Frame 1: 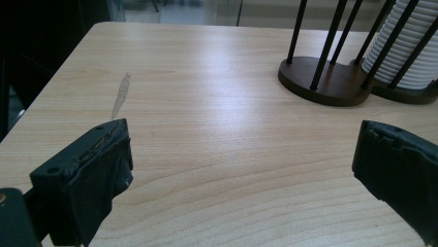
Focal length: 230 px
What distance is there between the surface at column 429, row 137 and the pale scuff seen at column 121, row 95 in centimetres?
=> 30 centimeters
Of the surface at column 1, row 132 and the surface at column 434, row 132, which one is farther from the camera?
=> the surface at column 1, row 132
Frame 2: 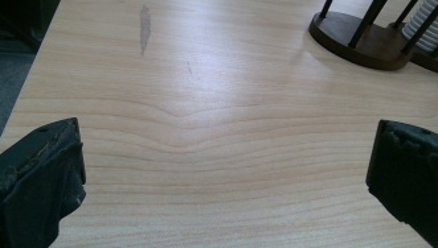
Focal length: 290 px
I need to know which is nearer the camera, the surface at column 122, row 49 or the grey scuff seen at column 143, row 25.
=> the surface at column 122, row 49
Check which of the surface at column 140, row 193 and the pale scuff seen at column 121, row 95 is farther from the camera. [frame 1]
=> the pale scuff seen at column 121, row 95
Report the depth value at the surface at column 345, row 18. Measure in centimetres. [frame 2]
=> 35 centimeters
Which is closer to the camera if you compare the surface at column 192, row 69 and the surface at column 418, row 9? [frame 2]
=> the surface at column 192, row 69
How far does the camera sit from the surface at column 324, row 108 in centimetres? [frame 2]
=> 22 centimeters
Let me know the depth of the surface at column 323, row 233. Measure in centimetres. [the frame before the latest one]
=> 13 centimeters
